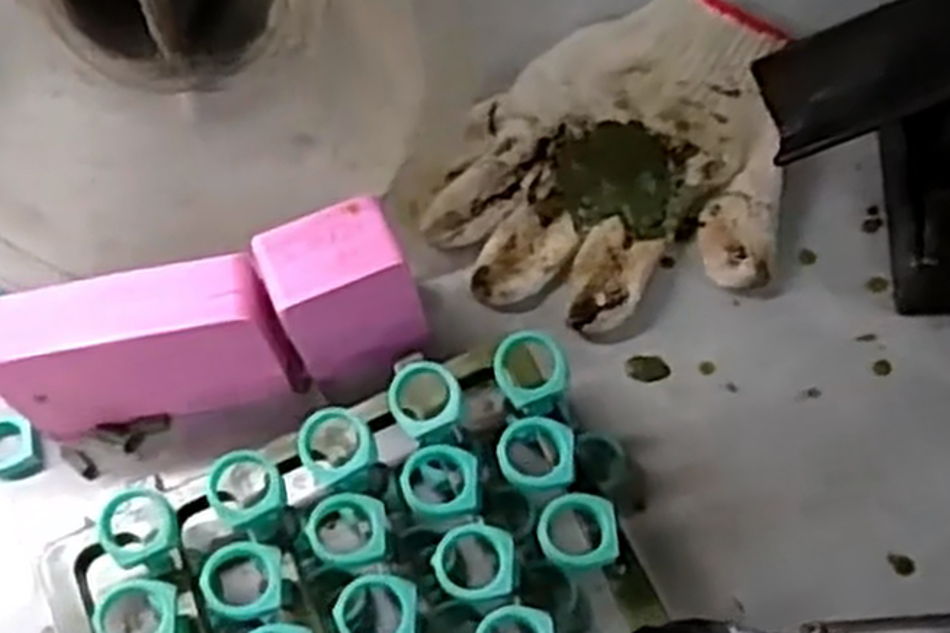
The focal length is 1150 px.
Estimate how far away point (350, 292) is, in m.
0.447
